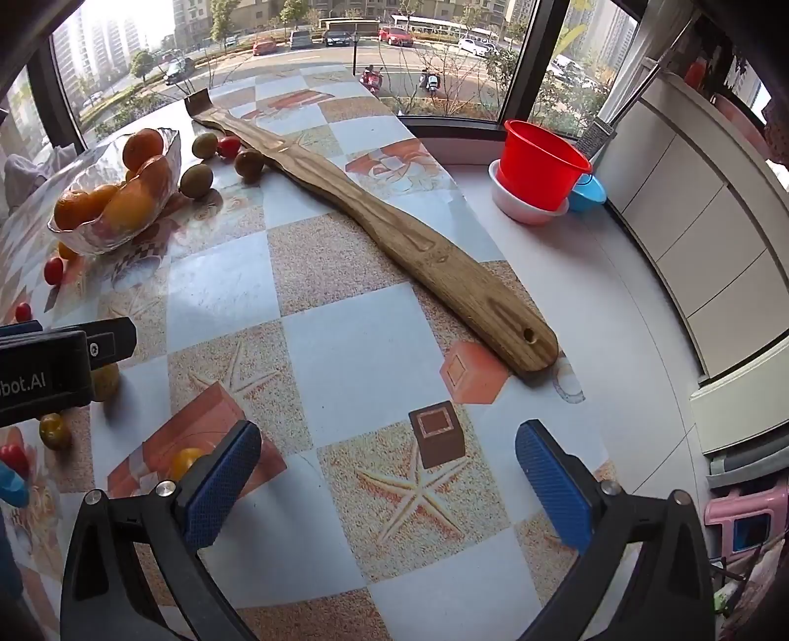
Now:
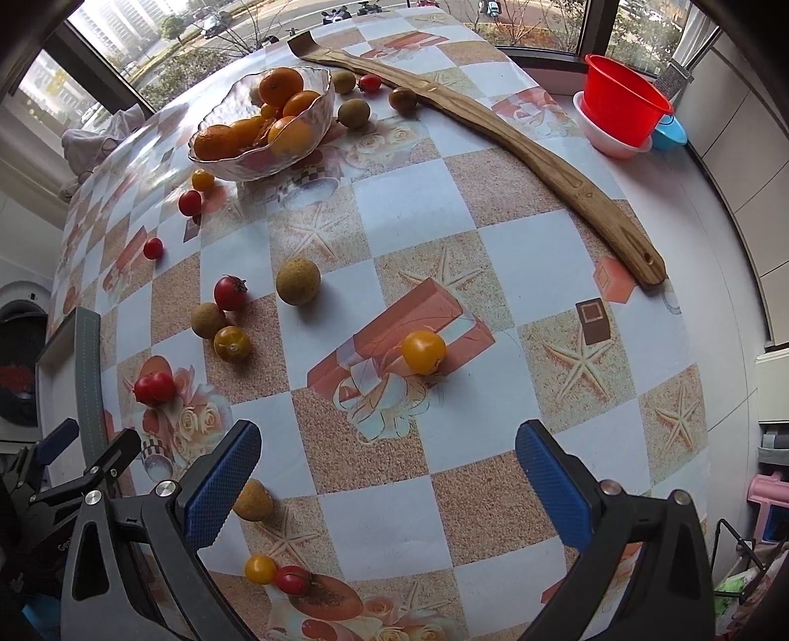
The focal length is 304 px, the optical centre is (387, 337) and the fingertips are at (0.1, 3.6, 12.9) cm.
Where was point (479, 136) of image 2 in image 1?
[318, 200]
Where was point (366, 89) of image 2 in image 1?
[223, 153]
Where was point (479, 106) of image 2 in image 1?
[326, 165]
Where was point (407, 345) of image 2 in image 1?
[180, 464]
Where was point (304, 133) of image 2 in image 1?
[137, 207]
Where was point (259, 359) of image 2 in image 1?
[75, 451]
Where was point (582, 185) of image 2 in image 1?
[434, 247]
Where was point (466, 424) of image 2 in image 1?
[256, 564]
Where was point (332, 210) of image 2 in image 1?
[146, 294]
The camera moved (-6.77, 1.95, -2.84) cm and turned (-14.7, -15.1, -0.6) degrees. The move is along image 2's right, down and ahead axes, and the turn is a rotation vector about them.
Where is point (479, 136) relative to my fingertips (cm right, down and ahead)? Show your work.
Match in image 1: (318, 200)
Lens distortion: too large to triangulate
Depth ≈ 18.3 cm
Right of the camera ≈ 6.9 cm
Down from the camera ≈ -15.0 cm
From the fingertips = (right, down, depth) - fingertips = (6.9, -15.0, 18.3) - (0.1, 3.6, 12.9) = (6.8, -18.6, 5.4) cm
Between the fingers? no
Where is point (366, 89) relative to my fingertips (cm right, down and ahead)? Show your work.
Match in image 1: (223, 153)
Lens distortion: too large to triangulate
Depth ≈ 20.3 cm
Right of the camera ≈ -1.9 cm
Down from the camera ≈ -22.0 cm
From the fingertips = (right, down, depth) - fingertips = (-1.9, -22.0, 20.3) - (0.1, 3.6, 12.9) = (-2.0, -25.6, 7.4) cm
Between the fingers? no
